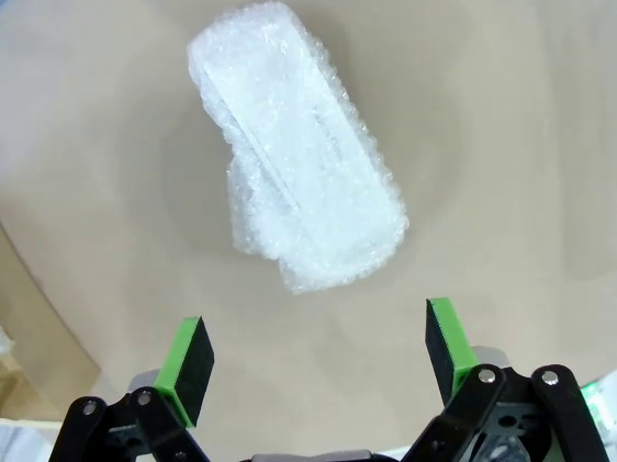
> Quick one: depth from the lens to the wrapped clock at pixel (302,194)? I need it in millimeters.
Approximately 196 millimeters.
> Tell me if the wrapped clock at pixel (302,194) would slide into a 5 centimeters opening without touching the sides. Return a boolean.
False
